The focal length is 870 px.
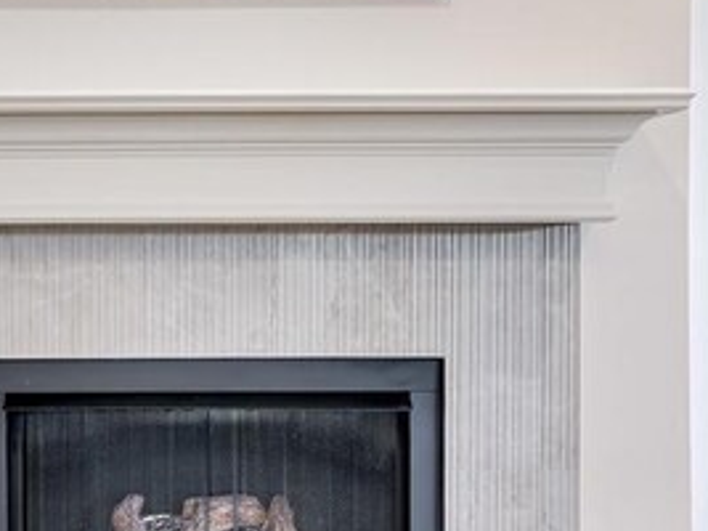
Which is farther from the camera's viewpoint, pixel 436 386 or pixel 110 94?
pixel 436 386

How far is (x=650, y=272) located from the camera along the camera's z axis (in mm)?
2024

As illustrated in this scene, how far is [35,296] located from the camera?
1779 millimetres

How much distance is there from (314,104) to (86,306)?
646mm

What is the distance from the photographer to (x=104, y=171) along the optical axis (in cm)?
170

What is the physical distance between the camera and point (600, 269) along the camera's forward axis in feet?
6.60

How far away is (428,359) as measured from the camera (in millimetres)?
1947

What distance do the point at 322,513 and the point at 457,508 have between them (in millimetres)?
296

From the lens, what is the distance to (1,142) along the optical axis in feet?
5.40

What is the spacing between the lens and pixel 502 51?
196 cm

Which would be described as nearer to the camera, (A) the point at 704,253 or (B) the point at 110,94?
(B) the point at 110,94

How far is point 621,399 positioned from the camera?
202 cm

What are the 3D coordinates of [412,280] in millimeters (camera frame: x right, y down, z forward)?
(115, 31, 1924)

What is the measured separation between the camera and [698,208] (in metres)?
2.09

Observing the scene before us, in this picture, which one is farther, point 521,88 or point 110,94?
point 521,88

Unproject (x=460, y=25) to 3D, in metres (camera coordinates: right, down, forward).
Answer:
(0.22, -0.52, 1.94)

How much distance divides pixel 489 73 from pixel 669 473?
0.95m

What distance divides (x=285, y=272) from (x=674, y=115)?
0.91 metres

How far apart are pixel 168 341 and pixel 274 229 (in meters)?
0.33

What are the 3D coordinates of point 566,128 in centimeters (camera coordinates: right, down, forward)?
(41, -27, 183)

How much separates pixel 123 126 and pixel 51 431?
0.71 m
